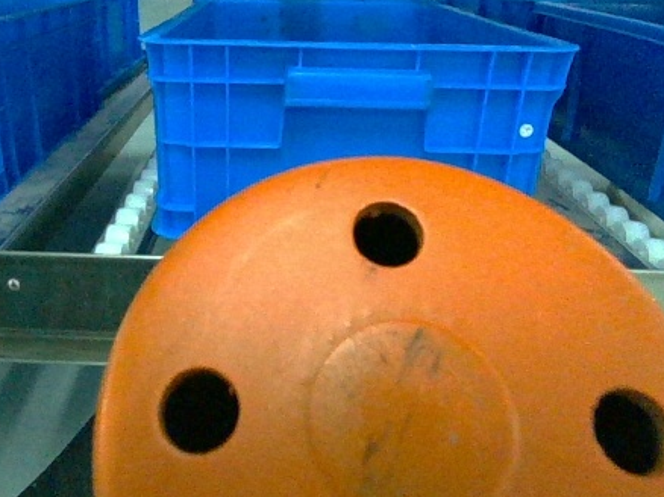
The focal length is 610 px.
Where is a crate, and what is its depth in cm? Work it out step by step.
Pixel: (270, 85)
Edges: (157, 119), (559, 93)
Size in pixels = sqrt((559 - 157)**2 + (119 - 93)**2) = 403 px
True size ~ 30.1 cm
Distance from the camera = focal length * true size / size in pixels = 610 * 30.1 / 403 = 45.6 cm
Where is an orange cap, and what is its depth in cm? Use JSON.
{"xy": [382, 355], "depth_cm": 7.0}
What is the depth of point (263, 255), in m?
0.08
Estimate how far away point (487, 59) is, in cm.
43.5
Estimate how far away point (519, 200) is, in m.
0.08
